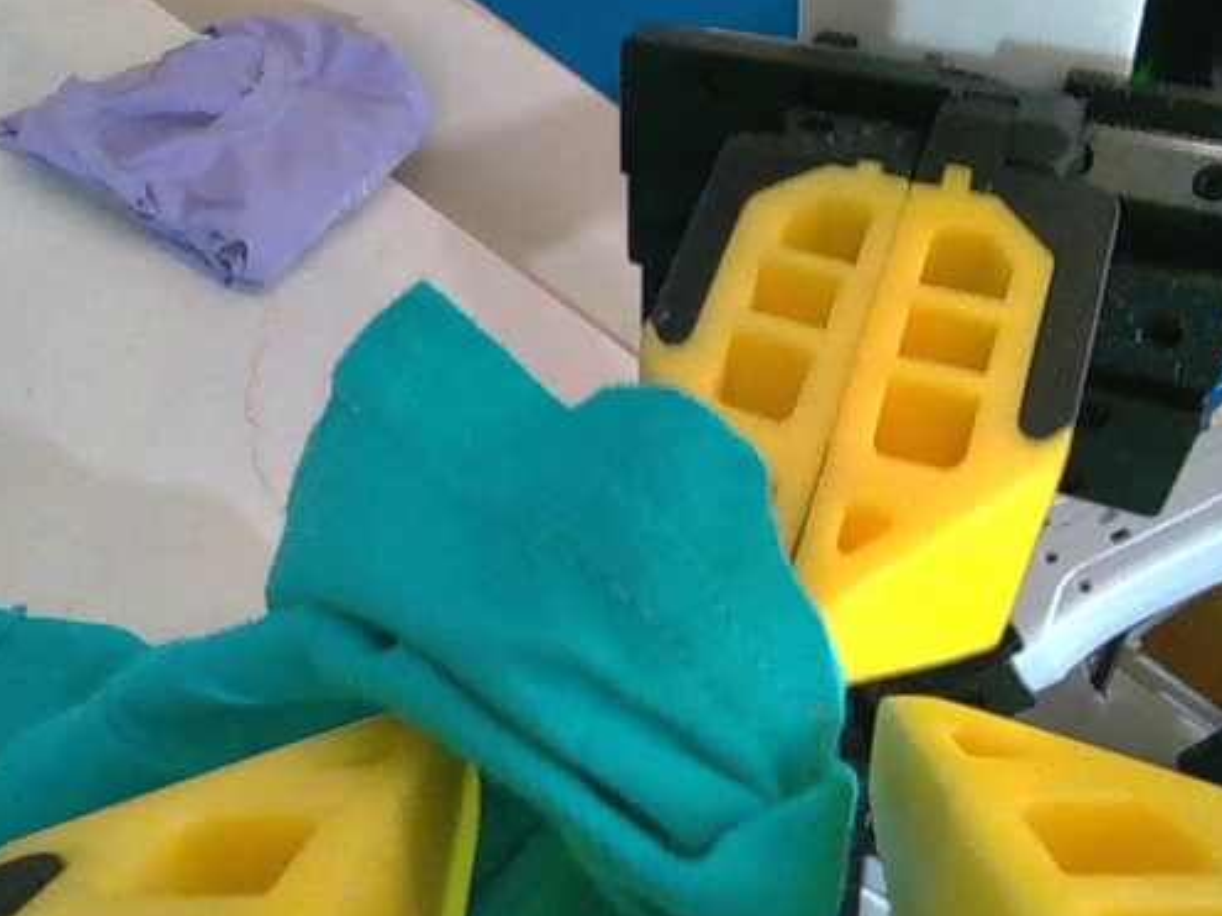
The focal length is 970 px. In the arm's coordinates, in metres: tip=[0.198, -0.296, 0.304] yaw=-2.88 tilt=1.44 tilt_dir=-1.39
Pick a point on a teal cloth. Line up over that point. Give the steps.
Teal cloth: pixel (519, 571)
Spot straight below the gripper: (676, 747)
Gap right in the image ≈ -0.025 m
Gap up in the image ≈ -0.003 m
Image right, in the arm's axes = (cos(yaw), sin(yaw)) = (cos(-2.88), sin(-2.88)) = (-0.966, -0.259)
Image up, in the arm's axes = (-sin(yaw), cos(yaw)) = (0.259, -0.966)
Move = gap right * image right + gap up * image up = -0.025 * (-0.966, -0.259) + (-0.003) * (0.259, -0.966) = (0.023, 0.009) m
New position = tip + move = (0.198, -0.296) + (0.023, 0.009) = (0.221, -0.287) m
Length of the move = sqrt(0.023^2 + 0.009^2) = 0.025 m
Lined up to begin with (within 0.02 m)? 0.025 >= 0.02, so no
